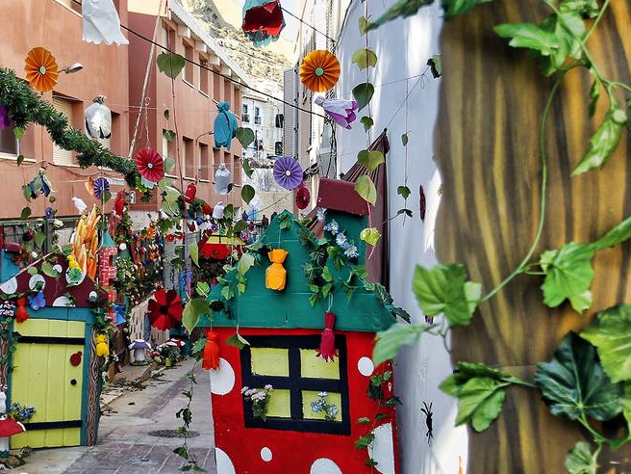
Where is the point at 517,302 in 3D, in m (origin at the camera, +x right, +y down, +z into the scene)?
(0.32, 0.11, 1.39)

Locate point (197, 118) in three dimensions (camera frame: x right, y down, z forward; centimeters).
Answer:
(-352, -347, 2502)

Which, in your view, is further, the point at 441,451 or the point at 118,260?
the point at 118,260

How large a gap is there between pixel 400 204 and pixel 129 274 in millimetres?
10770

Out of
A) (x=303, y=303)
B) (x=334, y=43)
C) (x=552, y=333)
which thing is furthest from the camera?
(x=334, y=43)

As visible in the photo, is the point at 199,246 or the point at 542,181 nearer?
the point at 542,181

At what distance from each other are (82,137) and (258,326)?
3559 mm

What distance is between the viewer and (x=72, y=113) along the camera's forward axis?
621 inches

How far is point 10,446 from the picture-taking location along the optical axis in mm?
9735

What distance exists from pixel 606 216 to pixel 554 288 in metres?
0.16

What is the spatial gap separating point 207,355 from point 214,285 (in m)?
0.49

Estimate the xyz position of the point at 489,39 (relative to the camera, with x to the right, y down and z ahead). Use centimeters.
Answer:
(28, -31, 143)

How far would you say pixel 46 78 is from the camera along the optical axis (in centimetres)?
650

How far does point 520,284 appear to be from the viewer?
4.56 feet

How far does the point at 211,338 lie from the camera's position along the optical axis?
5816 millimetres

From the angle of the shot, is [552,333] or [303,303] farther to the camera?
[303,303]

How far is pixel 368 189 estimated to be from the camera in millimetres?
4559

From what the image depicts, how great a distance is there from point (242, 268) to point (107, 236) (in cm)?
803

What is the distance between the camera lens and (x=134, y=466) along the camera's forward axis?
927 centimetres

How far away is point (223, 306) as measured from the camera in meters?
5.76

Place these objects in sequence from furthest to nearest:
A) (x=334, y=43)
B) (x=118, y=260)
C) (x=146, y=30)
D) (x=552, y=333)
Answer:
(x=146, y=30), (x=118, y=260), (x=334, y=43), (x=552, y=333)

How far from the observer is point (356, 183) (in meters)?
4.71

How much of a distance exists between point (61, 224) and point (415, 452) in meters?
9.56
